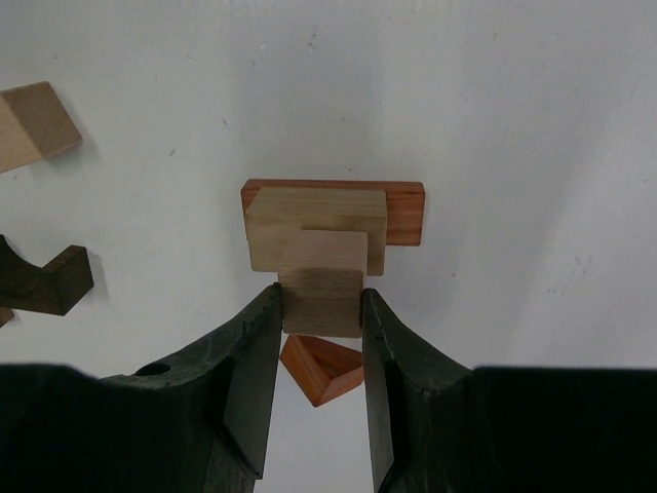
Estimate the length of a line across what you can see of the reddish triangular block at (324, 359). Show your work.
Physical size: about 3.8 cm
Endpoints: (295, 380), (344, 346)
Apparent size = sqrt((344 - 295)^2 + (380 - 346)^2) = 60 px
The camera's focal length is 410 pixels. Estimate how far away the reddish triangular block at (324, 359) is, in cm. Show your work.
Depth = focal length * physical size / apparent size = 410 * 3.8 / 60 = 26.0 cm
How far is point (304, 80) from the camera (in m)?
0.181
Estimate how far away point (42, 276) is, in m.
0.216
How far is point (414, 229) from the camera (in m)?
0.199
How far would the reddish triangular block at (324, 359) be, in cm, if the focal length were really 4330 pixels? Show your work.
Depth = focal length * physical size / apparent size = 4330 * 3.8 / 60 = 274.2 cm
